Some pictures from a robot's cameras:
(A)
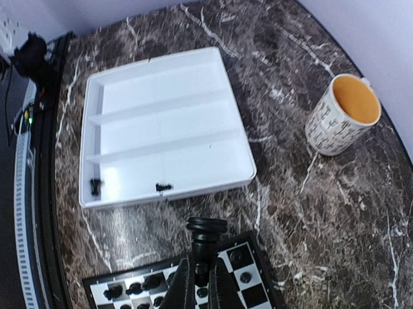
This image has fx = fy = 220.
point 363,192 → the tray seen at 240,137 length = 0.244 metres
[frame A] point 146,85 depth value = 0.422 metres
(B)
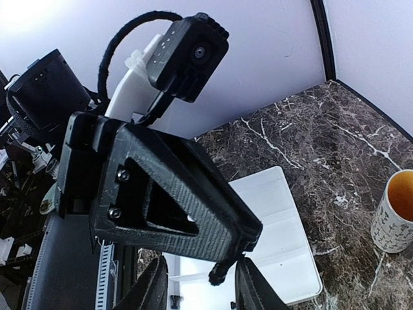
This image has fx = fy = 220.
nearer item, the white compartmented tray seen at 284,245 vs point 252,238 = point 252,238
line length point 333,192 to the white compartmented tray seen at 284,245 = 0.147 metres
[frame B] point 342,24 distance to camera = 0.473 metres
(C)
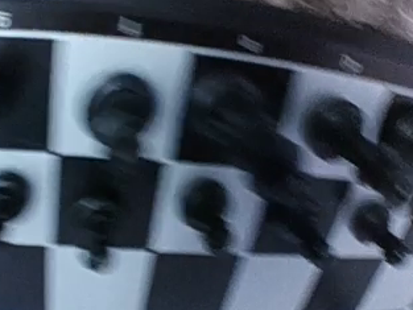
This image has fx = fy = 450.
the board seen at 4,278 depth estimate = 0.131 metres
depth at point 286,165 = 0.131 metres
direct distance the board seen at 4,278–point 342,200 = 0.114 metres
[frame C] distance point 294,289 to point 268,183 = 0.053 metres
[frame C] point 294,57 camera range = 0.120 metres
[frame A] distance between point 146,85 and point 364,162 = 0.452 metres
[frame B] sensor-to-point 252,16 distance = 0.546 metres
